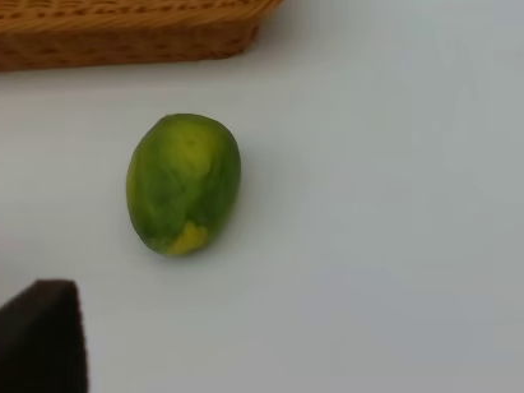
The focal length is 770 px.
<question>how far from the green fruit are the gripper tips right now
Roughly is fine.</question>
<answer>12 inches</answer>
